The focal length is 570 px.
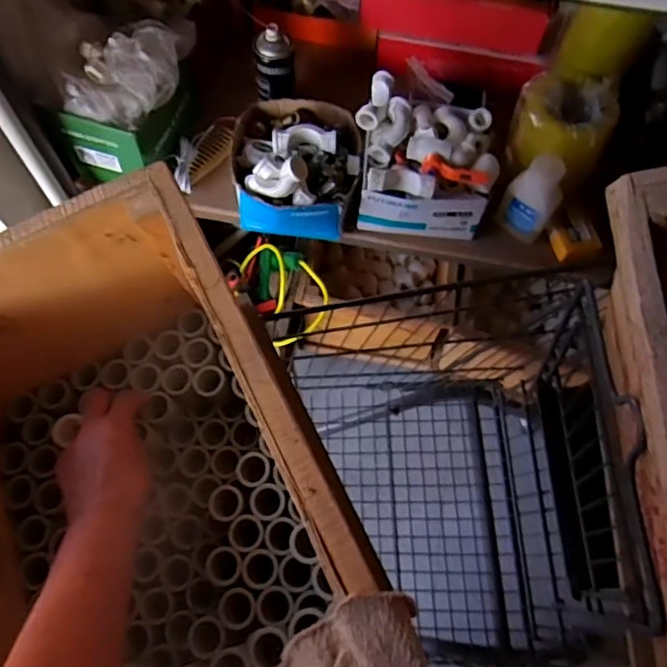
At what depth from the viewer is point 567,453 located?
63.2 cm

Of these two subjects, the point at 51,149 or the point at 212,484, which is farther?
the point at 51,149

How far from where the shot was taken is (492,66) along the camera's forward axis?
105.1 cm

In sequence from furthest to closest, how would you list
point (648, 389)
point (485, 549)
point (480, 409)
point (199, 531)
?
point (480, 409) → point (485, 549) → point (199, 531) → point (648, 389)

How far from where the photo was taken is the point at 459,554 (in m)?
0.893

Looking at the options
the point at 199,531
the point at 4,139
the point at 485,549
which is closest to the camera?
the point at 199,531

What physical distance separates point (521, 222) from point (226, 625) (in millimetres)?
754

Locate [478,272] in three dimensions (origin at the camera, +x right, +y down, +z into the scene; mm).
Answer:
(300, -125, 1176)

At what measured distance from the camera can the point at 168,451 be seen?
578 mm

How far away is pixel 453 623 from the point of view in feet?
2.792

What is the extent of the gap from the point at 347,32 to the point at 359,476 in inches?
33.78

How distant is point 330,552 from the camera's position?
1.020ft

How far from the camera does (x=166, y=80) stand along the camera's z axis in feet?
2.831

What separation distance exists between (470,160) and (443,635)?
717 millimetres

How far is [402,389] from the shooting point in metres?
0.984

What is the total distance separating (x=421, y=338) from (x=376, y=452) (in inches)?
13.47

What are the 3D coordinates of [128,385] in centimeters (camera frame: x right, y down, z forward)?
(-20.8, 5.2, 57.5)

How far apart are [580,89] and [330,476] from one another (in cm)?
73.7

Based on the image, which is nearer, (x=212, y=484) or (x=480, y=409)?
(x=212, y=484)

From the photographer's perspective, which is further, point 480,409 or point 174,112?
point 480,409

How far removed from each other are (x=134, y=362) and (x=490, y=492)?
655 mm

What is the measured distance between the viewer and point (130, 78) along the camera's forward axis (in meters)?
0.846

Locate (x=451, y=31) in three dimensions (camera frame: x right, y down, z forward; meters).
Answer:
(0.221, -0.568, 1.067)
